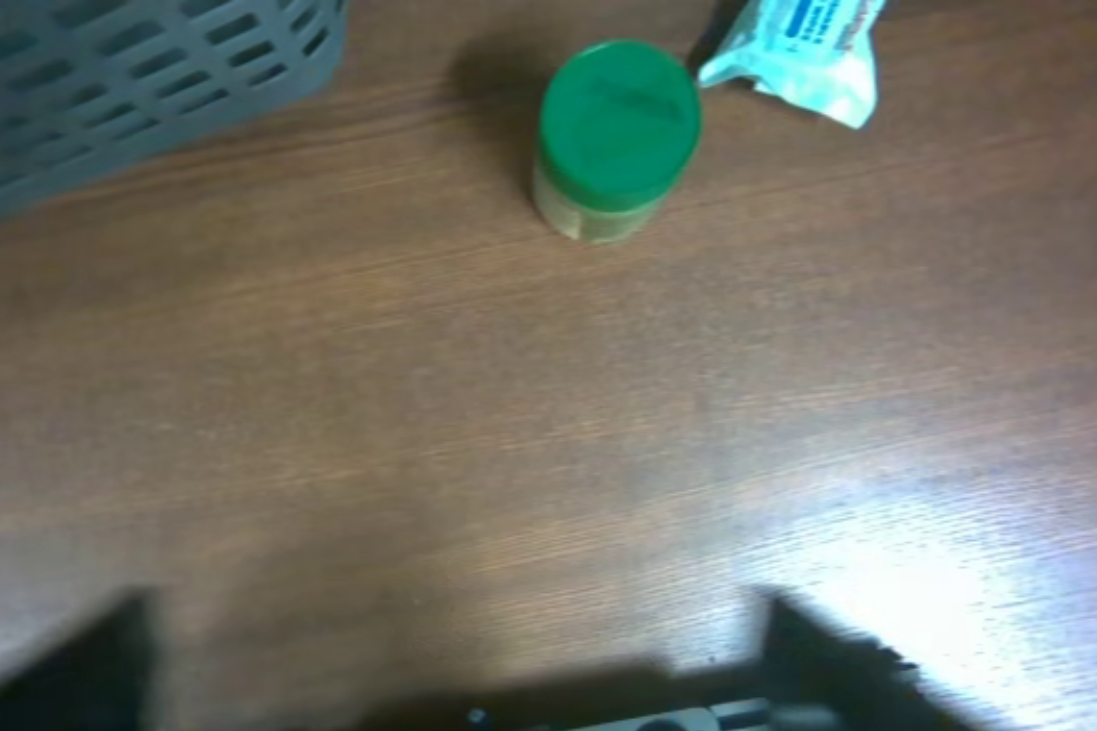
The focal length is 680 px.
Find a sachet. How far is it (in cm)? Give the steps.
Location: (800, 53)
Edge pixels: (716, 51), (874, 65)
Apparent span = √((874 - 716)² + (65 - 51)²) = 159 px
Real span ≈ 7.3 cm
Depth = focal length × real span / apparent span = 680 × 7.3 / 159 = 31.2 cm
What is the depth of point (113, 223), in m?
0.38
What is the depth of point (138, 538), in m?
0.37
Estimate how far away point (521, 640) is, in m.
0.35
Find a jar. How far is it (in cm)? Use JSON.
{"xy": [617, 134], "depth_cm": 27.7}
